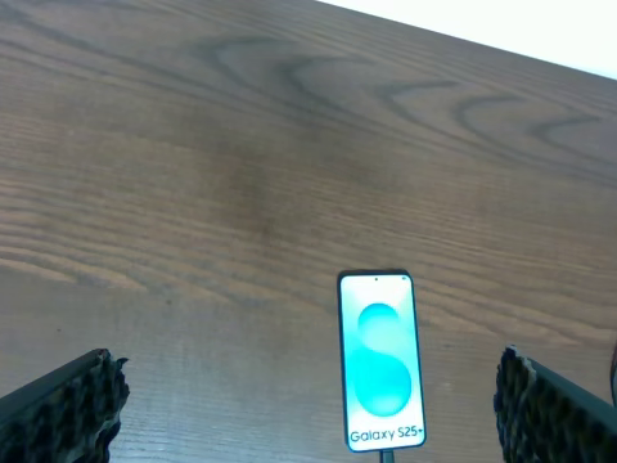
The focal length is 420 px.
Looking at this photo, what's the depth of the phone at 383,407 (cm)? Digits only. -> 37.9
As viewed from the wrist camera, by how much is the phone at 383,407 above or below the gripper's line (cm)? -> 23.8 down
How much lateral travel brings the tool tip in line with the phone at 383,407 (cm)? -> 6.3 right
